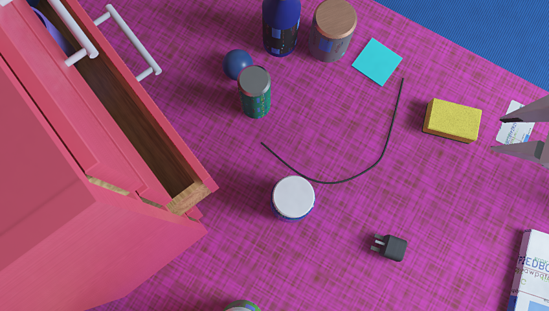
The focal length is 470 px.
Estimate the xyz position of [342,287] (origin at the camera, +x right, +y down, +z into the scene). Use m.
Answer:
(0.117, 0.227, 0.798)

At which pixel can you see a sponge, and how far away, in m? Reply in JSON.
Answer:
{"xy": [451, 121], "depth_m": 0.824}

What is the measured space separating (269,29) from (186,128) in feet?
0.762

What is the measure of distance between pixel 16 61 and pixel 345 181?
0.604 meters

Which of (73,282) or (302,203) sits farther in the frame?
(302,203)

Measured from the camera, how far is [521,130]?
2.811 ft

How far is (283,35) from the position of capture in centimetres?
79.1

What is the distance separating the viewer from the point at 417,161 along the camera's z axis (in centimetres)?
84.4

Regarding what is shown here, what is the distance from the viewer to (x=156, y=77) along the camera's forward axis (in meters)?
0.868

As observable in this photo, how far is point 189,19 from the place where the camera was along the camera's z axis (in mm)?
891

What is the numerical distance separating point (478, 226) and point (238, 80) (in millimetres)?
490

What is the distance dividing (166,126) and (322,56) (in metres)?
0.376

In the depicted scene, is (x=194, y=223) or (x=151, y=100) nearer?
(x=151, y=100)

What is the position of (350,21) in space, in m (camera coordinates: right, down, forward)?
(0.127, -0.223, 0.776)

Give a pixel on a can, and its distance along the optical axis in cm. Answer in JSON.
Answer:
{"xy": [254, 91], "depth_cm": 72.5}

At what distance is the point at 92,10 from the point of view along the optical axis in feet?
2.927

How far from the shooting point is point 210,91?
34.01 inches

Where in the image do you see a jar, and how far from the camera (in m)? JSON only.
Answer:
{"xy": [292, 199], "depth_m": 0.715}

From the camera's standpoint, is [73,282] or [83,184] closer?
[83,184]

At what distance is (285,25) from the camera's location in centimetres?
75.5
